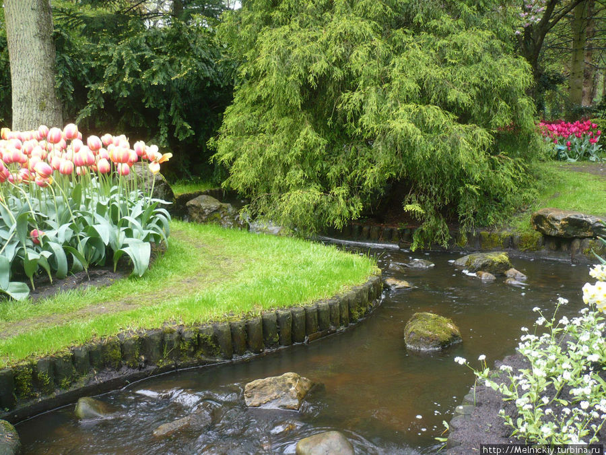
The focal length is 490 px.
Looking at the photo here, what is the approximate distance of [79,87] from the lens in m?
11.5

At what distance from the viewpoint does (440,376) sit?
396cm

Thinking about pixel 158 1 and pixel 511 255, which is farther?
pixel 158 1

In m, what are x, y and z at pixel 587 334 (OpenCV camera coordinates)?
(1.55, 0.58, 2.67)

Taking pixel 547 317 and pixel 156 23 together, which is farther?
pixel 156 23

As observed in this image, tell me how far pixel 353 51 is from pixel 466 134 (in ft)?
7.50

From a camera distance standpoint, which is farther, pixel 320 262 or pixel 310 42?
pixel 310 42

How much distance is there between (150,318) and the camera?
4148mm

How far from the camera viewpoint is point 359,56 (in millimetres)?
7883

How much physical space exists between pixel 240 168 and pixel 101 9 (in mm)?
8129

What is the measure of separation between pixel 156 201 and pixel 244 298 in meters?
1.76

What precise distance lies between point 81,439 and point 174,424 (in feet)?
1.90

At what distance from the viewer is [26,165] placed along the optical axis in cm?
505

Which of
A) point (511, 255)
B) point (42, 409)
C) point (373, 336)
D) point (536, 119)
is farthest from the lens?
point (536, 119)

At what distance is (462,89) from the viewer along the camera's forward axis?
7.95 meters

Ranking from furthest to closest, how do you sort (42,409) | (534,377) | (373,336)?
1. (373,336)
2. (42,409)
3. (534,377)

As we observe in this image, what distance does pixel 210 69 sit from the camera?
11.2 metres

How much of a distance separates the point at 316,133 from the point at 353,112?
2.37 ft

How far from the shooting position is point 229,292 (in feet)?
15.8

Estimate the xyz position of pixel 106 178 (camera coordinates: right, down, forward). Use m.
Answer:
(-2.22, -0.56, 5.54)

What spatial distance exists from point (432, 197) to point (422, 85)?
186 centimetres

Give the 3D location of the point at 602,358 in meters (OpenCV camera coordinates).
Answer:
(1.58, 0.69, 2.59)

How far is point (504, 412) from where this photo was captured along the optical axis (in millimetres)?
2473
